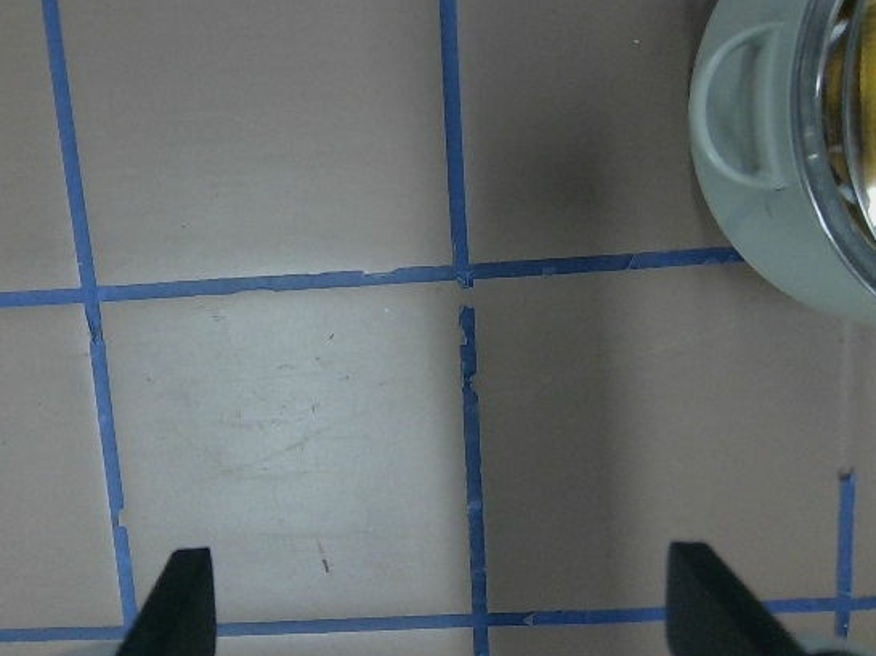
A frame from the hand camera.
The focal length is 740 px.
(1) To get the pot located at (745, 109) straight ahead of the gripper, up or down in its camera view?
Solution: It has to go up to point at the pot located at (745, 109).
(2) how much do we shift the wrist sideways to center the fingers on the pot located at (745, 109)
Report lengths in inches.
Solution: Looks like 6 in right.
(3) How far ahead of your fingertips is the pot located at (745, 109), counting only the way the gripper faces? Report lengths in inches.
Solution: I'd say 8 in.
